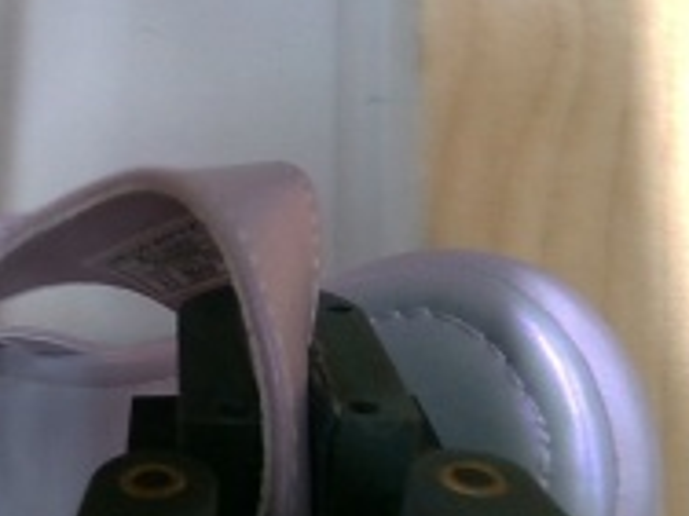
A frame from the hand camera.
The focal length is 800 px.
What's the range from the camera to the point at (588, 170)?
Around 14.7 cm.
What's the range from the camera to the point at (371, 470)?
Around 7.8 cm.
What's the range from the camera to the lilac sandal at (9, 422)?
Around 15.2 cm.
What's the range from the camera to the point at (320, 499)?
Around 7.9 cm.
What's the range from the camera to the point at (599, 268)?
Around 14.3 cm.
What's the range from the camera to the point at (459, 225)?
Around 15.5 cm.
